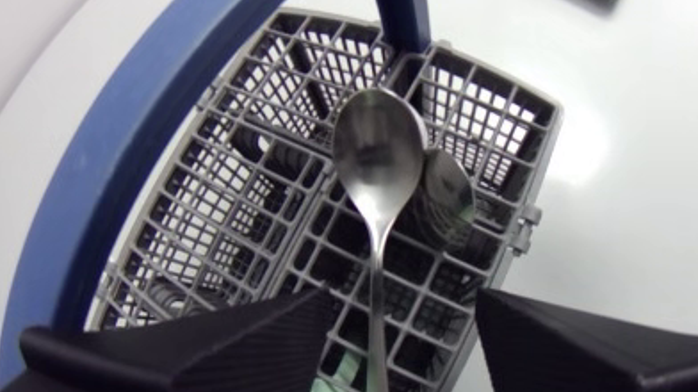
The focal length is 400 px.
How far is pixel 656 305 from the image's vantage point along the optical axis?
21.3cm

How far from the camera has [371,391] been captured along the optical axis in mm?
126

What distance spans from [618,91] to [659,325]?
0.611 feet

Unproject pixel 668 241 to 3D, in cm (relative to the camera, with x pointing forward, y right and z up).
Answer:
(22.4, 22.9, -3.4)

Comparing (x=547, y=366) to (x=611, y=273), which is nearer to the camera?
(x=547, y=366)

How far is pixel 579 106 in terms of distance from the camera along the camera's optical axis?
0.877 feet

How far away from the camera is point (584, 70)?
0.275 m

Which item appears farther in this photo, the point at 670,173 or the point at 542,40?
the point at 542,40

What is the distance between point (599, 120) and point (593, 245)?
0.099 m

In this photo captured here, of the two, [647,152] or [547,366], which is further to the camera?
[647,152]

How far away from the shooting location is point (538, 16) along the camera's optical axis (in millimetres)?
298

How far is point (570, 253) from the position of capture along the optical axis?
0.780 feet

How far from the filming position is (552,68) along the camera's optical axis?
0.280 meters

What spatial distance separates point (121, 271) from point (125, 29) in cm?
35.9

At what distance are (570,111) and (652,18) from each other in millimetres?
162

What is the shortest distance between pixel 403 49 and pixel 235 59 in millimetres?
81

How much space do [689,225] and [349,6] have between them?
0.339m

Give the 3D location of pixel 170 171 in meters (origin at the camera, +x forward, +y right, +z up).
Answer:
(0.173, -0.083, 0.011)

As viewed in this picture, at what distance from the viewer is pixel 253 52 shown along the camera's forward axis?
18.5 centimetres

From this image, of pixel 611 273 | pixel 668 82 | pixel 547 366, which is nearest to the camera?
pixel 547 366

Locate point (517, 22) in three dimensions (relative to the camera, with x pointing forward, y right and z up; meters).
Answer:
(0.300, 0.140, 0.150)

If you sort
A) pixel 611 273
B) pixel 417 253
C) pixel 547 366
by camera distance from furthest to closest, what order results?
pixel 611 273
pixel 417 253
pixel 547 366

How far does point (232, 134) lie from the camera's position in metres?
0.175
